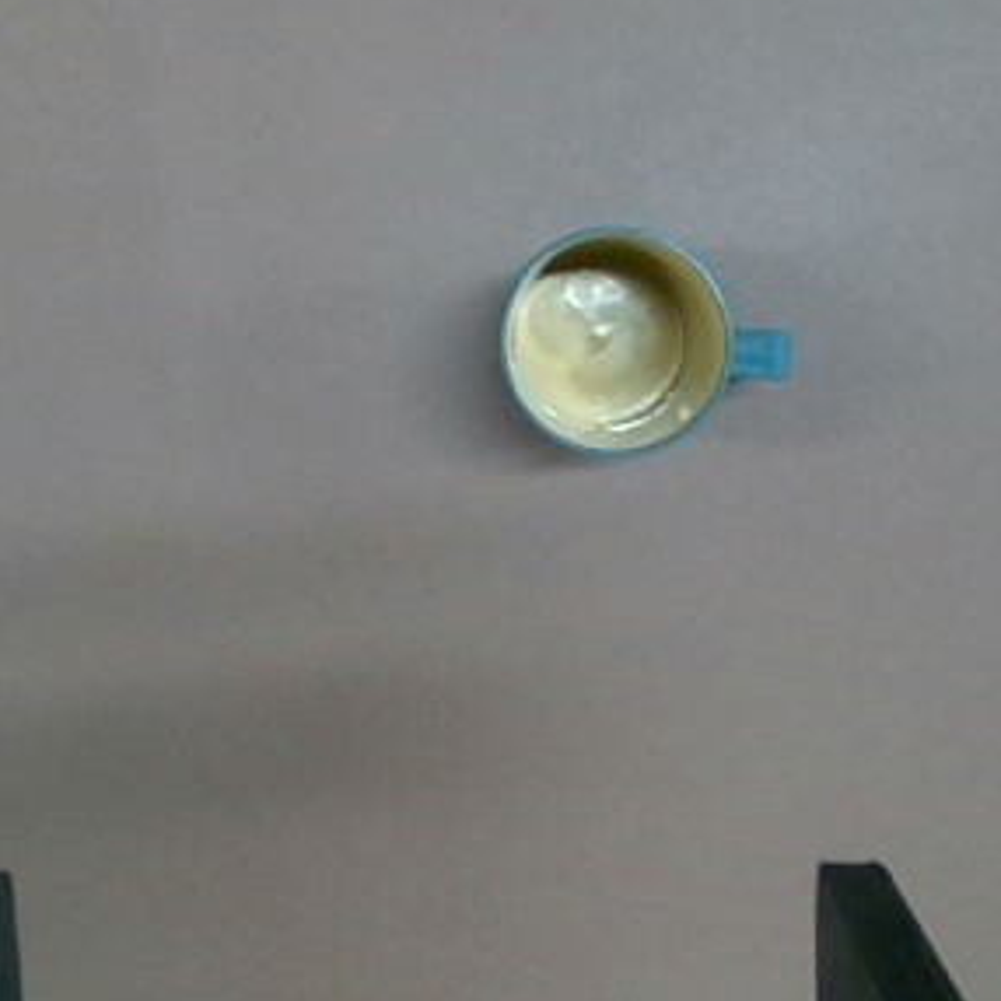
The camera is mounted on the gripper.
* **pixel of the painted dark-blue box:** Painted dark-blue box not visible
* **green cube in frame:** Nope
* **cup pixel:** (621, 341)
